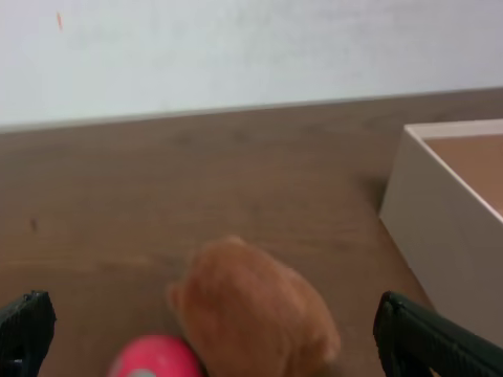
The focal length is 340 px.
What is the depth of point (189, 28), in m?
0.519
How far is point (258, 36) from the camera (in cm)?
52.9
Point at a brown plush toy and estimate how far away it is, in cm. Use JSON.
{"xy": [249, 308], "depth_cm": 18.3}
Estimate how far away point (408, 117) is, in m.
0.532
